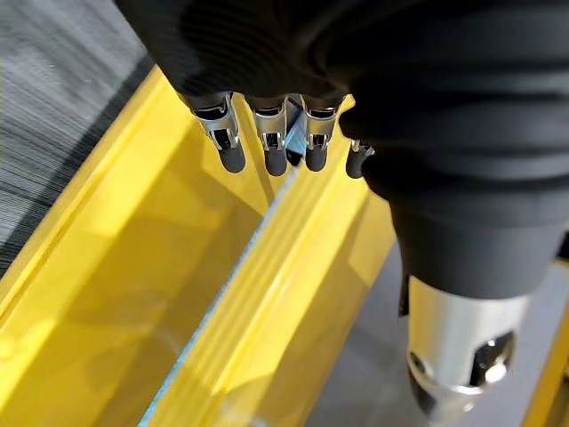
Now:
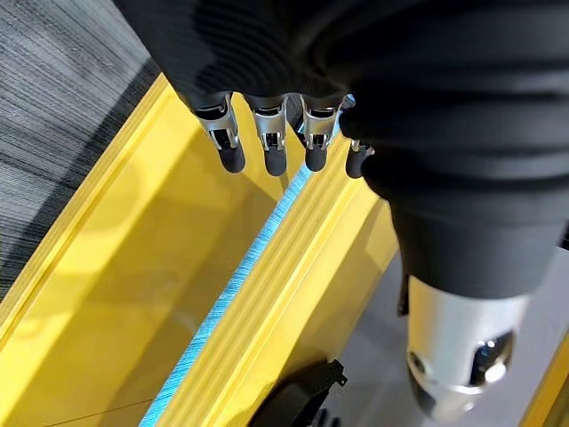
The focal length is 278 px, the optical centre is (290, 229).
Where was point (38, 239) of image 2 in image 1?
[11, 259]
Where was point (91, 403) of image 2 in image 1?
out of view
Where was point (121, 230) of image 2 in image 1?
[98, 248]
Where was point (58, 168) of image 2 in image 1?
[34, 186]
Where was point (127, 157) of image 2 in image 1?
[104, 174]
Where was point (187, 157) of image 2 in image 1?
[167, 173]
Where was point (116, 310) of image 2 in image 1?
[93, 331]
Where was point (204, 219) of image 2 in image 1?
[187, 234]
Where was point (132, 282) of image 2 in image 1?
[110, 302]
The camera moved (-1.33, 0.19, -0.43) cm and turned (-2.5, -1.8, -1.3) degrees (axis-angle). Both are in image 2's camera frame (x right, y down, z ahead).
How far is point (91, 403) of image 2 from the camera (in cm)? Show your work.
Match in image 1: out of view, so can't triangulate
Depth ≈ 52.7 cm
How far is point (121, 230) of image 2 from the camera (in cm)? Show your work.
Match in image 1: (98, 248)
Lens distortion: small
With the camera's turn undone = (98, 248) rotated by (2.5, 1.8, 1.3) degrees = (111, 231)
Parallax in x = 111 − 121 = -10 px
Pixels from centre = 111 − 290 = -179 px
Depth = (focal length × move right − pixels from centre × move ahead) / parallax = (278 × (-1.33) − (-179) × (-0.43)) / (-10) = (-369.74 − 76.97) / (-10) = -446.71 / (-10) = 44.7 cm
